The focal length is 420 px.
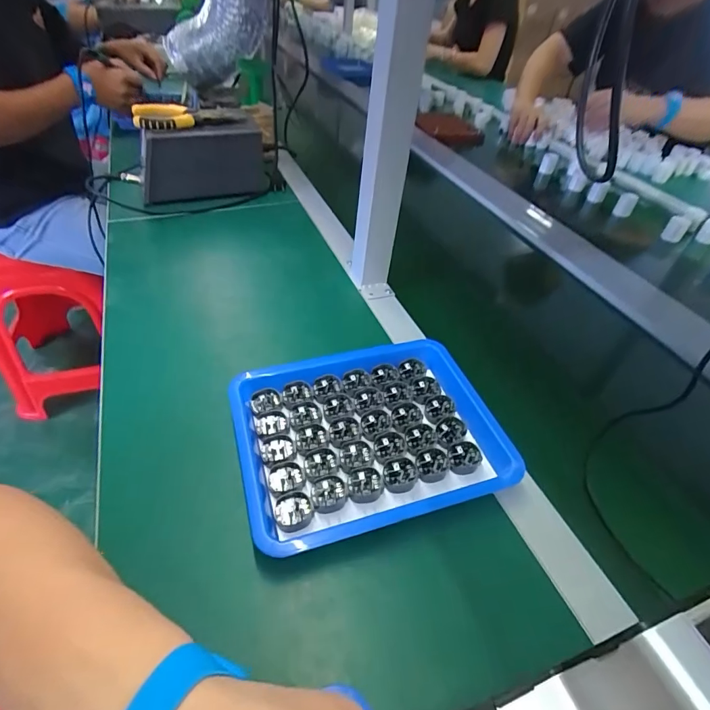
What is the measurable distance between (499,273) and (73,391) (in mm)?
1622

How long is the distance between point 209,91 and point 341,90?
0.976 m

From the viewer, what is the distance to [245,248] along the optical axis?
0.624m

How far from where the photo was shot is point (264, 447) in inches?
13.82

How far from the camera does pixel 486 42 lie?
1674mm

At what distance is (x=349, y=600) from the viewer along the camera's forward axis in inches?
11.08

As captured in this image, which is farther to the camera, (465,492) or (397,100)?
(397,100)

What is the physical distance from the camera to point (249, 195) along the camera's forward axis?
711 mm

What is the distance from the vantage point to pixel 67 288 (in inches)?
41.86

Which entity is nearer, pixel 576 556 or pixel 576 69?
pixel 576 556

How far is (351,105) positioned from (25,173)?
53.62 inches

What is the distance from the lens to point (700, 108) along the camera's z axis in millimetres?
919

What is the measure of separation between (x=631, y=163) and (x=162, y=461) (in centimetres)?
123.9

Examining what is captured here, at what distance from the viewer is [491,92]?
1.949 meters

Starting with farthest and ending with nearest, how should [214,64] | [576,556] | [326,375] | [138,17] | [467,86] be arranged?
[467,86] → [138,17] → [214,64] → [326,375] → [576,556]

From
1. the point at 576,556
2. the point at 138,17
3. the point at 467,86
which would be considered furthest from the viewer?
the point at 467,86

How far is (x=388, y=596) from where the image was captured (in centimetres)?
28.5

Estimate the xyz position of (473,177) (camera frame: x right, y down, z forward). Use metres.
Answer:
(0.304, -0.454, 1.077)

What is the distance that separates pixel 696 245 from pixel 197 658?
1.056m

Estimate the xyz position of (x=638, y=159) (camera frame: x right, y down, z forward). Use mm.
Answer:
(707, -486, 1049)

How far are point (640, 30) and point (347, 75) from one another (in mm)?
1118

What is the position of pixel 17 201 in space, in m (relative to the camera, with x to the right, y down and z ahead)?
(-0.743, -0.337, 0.926)

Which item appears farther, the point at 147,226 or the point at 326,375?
the point at 147,226
